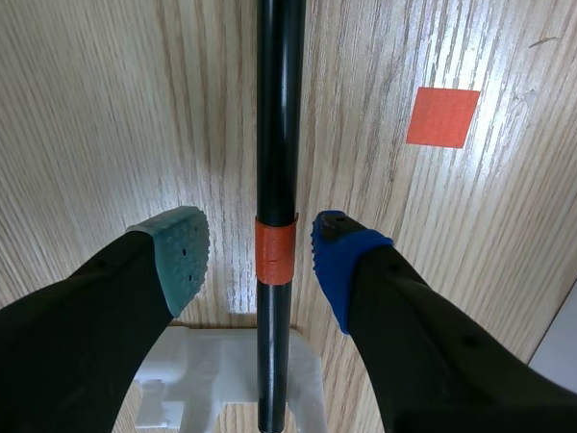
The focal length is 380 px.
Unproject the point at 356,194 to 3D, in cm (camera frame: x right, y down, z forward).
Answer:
(2.5, -0.8, 13.6)

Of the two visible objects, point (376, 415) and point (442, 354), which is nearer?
point (442, 354)

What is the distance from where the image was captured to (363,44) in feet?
0.353

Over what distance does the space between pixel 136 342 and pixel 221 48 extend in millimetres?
80

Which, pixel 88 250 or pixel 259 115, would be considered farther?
pixel 88 250

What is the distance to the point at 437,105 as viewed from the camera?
0.386 feet

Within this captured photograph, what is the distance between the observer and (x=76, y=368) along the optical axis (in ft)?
0.201

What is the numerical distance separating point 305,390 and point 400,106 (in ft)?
0.384

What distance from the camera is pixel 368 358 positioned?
0.078m

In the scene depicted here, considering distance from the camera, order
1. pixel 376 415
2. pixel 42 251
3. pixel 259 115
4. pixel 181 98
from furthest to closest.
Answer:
pixel 376 415, pixel 42 251, pixel 181 98, pixel 259 115

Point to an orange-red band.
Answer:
[274, 253]

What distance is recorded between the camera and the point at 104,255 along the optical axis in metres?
0.075

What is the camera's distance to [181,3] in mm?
100

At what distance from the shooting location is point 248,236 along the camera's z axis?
0.146 m

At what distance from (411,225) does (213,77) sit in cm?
8.9

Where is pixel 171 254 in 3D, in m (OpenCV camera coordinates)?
(-0.028, 0.009, 0.089)

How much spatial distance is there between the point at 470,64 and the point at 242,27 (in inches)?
2.69

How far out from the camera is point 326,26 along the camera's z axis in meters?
0.105
